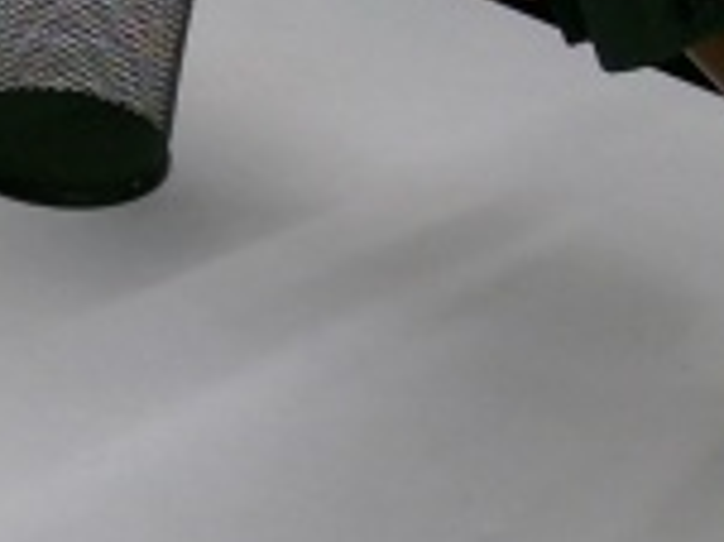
Q: How much distance separates the camera from point (486, 184)? Give it in millimetres.
A: around 447 mm
Q: Estimate the real-world distance between point (83, 381) and point (462, 501). Give it in millimetres.
A: around 107 mm
Q: Where along the depth axis is point (280, 496), counting from the camera? Give it in millimetres.
A: around 261 mm
Q: From this vantage point, how far off is point (462, 501)? Give it in millimetres.
A: around 279 mm
Q: In this picture, how far from the camera is point (553, 443)? Give it in millimetres.
A: around 309 mm
Q: Based on this photo, what's the distance between point (477, 333) and point (486, 184)? Give it in millimetres.
A: around 113 mm
